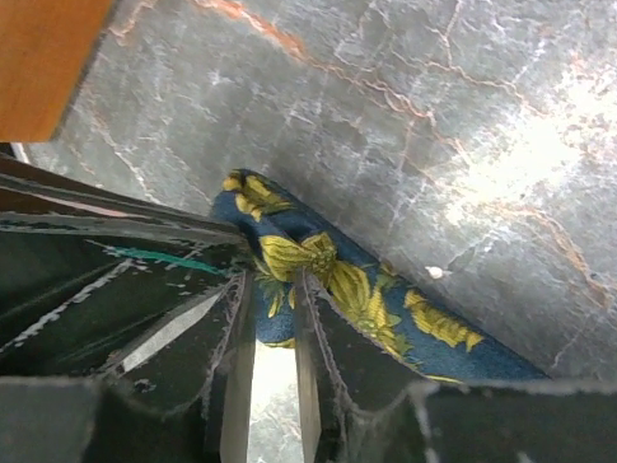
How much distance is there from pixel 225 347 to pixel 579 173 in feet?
0.302

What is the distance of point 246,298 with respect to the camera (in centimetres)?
12.2

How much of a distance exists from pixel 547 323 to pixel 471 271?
22mm

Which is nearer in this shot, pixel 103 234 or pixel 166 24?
pixel 103 234

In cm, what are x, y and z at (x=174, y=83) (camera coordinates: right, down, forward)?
(-5.4, -6.0, 21.7)

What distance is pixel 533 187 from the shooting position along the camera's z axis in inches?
5.42

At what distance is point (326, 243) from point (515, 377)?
6.1cm

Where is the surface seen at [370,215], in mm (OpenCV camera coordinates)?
(18, -5, 167)

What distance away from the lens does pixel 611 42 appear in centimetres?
12.5

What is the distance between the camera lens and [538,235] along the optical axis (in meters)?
0.138

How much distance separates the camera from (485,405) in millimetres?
34

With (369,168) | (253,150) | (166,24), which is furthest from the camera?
(166,24)

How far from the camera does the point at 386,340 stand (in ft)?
0.493

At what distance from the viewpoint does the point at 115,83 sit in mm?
243

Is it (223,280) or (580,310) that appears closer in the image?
(580,310)

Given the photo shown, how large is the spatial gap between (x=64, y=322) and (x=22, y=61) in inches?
6.15

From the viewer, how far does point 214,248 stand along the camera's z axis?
0.152 metres

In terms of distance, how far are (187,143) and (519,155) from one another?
0.419 ft

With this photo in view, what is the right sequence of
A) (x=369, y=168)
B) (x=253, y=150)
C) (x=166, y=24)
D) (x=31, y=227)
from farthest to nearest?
(x=166, y=24) > (x=253, y=150) > (x=369, y=168) > (x=31, y=227)

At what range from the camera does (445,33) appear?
0.484 ft

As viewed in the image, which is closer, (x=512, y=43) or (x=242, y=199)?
(x=512, y=43)

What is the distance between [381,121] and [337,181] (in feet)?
0.077

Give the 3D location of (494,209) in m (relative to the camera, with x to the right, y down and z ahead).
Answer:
(0.048, -0.006, 0.144)
